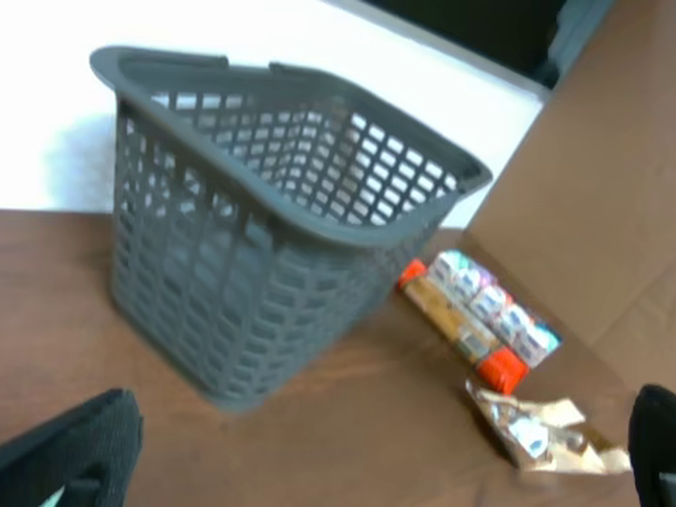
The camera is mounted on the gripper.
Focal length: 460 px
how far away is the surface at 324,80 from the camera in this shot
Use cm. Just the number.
67

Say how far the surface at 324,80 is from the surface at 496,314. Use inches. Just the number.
19

